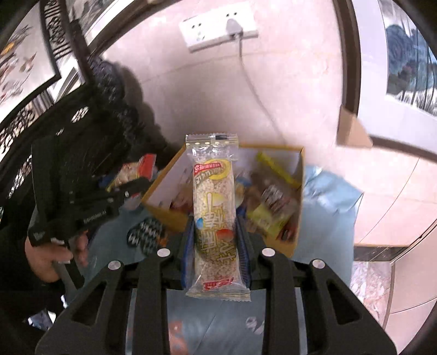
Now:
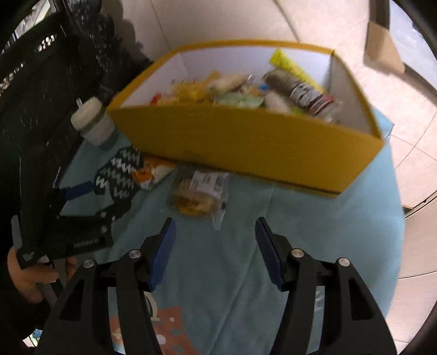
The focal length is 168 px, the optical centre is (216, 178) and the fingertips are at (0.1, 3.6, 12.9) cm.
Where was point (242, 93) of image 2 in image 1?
[231, 191]
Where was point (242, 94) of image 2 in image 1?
[231, 192]
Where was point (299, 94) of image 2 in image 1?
[266, 197]
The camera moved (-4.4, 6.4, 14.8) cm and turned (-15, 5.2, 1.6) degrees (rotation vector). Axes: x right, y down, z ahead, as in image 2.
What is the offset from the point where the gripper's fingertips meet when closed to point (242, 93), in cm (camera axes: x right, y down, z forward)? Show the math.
In image 1: (231, 191)
Lens distortion: too large to triangulate
Estimated depth: about 24.8 cm
Right of the camera: about 4.3 cm
Down from the camera: about -13.8 cm
From the fingertips = (right, down, depth) - fingertips = (4.3, -13.8, 24.8) - (0.1, 3.6, 12.9) = (4.2, -17.4, 11.9) cm
Between the fingers? no
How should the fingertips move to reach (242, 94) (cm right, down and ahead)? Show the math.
In image 1: (231, 192)
Lens distortion: too large to triangulate
Estimated depth: about 24.6 cm
Right of the camera: about 4.2 cm
Down from the camera: about -13.5 cm
From the fingertips = (right, down, depth) - fingertips = (4.2, -13.5, 24.6) - (0.1, 3.6, 12.9) = (4.1, -17.1, 11.7) cm
Between the fingers? no
